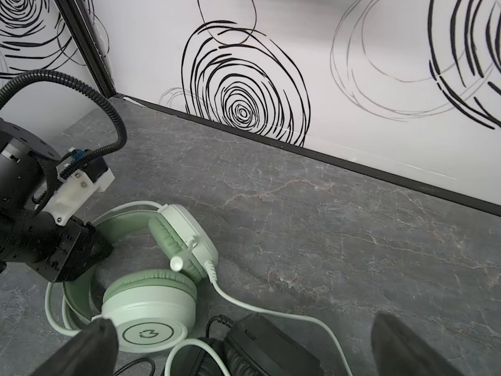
Query: When the wrist drifts left in the image from above the black headphones seen at column 274, row 370, is it going away from or toward the mint-green headphones seen at column 150, row 300?
Result: toward
Query: Facing the camera, which way do I nudge the mint-green headphones seen at column 150, row 300 so it gets nearer the black headphones seen at column 274, row 370, my left or right?
Result: left
Query: For a loop over y counting down from height-1 in top-left-origin pixel coordinates, which is reached first, the mint-green headphones seen at column 150, row 300 or the black headphones seen at column 274, row 370?
Result: the black headphones
